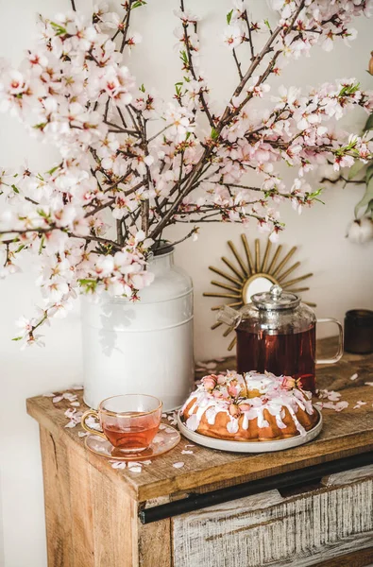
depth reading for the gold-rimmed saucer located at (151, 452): 1.75 m
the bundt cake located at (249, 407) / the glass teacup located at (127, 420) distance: 0.19 m
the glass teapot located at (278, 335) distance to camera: 1.92 m
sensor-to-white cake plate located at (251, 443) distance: 1.72 m
